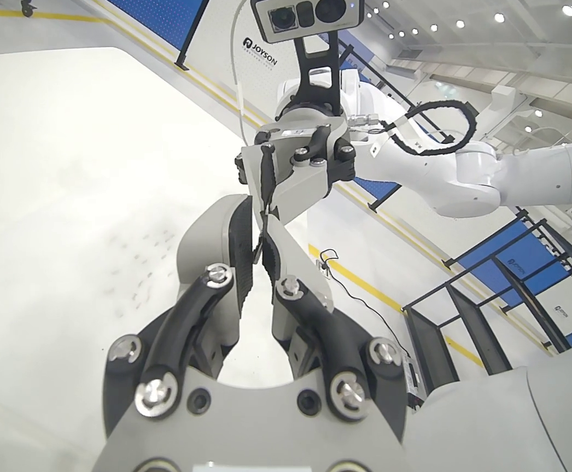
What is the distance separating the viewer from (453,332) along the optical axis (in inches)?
107.92

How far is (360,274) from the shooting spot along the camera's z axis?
7.506ft

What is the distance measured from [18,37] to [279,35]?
237.5cm

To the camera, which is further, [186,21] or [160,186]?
[186,21]

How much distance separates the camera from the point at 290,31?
0.164 m

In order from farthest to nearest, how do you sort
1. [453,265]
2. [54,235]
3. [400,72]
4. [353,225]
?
[400,72]
[453,265]
[353,225]
[54,235]

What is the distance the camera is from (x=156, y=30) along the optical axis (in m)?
2.480

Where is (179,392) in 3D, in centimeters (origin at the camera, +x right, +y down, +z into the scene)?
(-2.6, 3.8, 6.2)

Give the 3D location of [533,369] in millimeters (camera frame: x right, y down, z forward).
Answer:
(322, 174, 351)

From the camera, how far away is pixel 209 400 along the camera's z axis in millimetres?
63

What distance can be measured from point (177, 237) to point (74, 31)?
273.6 centimetres

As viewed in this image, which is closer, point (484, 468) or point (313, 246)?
point (484, 468)

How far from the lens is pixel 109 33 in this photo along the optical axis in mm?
2134

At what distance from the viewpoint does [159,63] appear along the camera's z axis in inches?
93.66

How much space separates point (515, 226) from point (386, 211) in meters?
1.797

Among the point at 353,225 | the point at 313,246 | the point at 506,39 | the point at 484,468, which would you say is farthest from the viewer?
the point at 506,39

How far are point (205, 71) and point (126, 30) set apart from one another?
0.928m

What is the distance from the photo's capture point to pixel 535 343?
505.2cm

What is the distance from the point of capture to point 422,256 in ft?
12.337

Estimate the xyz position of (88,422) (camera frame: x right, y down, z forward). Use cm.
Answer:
(-13.7, 13.2, 16.7)

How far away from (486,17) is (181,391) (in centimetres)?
719.5

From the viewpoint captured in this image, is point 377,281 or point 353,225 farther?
point 353,225

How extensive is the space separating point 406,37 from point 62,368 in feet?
28.553
